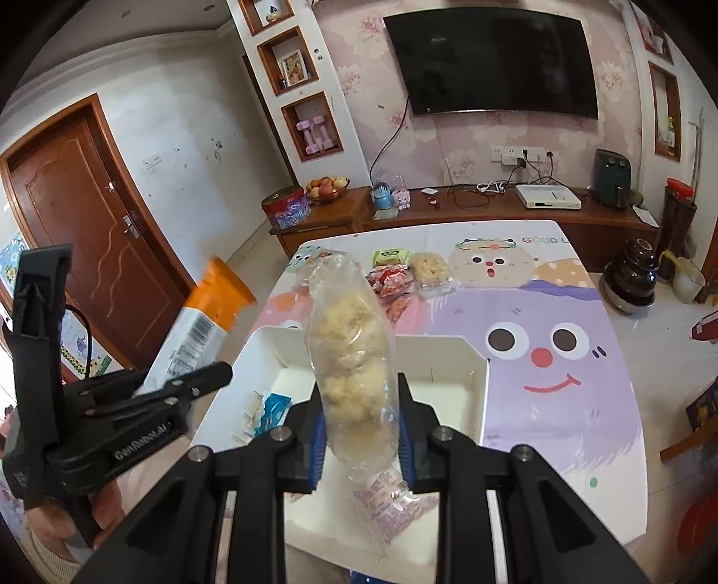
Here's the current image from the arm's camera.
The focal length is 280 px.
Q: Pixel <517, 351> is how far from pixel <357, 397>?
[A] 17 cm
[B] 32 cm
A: B
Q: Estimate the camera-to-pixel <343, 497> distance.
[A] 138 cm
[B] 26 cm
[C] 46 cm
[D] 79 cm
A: B
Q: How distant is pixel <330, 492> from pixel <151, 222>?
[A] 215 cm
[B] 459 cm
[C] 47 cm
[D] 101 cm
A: A
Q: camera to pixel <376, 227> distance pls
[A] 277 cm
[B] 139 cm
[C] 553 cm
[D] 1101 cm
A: B
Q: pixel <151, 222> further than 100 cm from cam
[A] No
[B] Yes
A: B
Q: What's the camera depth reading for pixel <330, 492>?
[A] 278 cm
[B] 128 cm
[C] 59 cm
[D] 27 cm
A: D
